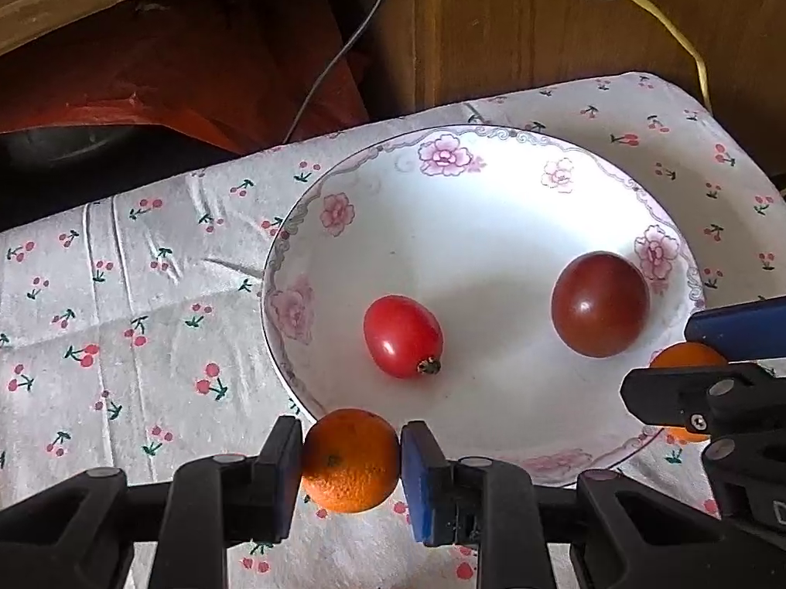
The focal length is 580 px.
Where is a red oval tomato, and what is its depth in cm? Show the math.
Location: (403, 335)
Endpoints: (403, 295), (403, 379)
Span in the image = 379 − 295 = 84 px
Physical span ≈ 3.2 cm
Depth = focal length × physical span / span in the image = 580 × 3.2 / 84 = 22.1 cm
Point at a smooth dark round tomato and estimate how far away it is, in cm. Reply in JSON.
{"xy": [600, 304], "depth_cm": 20.3}
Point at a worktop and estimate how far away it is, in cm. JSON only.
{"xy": [53, 304], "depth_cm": 27.0}
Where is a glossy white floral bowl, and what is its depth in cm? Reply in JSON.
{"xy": [560, 176], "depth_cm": 26.5}
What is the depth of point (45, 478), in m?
0.218
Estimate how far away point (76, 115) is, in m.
0.298
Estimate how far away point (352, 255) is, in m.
0.264
